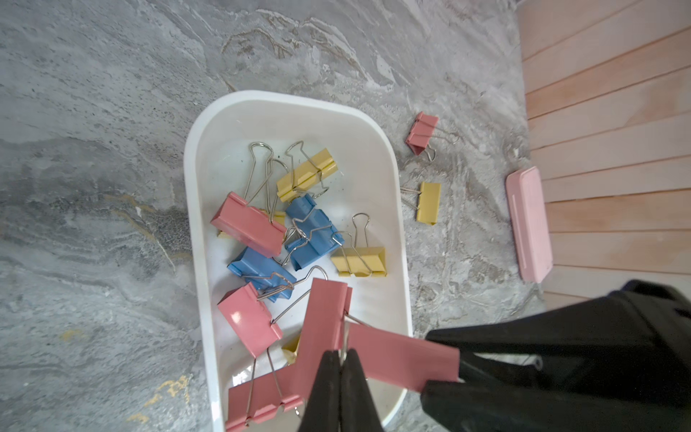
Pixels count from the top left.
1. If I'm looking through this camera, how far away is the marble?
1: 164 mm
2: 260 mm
1
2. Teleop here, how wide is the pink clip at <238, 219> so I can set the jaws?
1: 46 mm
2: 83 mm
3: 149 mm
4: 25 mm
4
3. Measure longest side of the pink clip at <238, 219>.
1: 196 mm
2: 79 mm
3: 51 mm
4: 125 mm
3
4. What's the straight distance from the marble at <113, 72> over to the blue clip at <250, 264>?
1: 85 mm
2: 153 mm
2
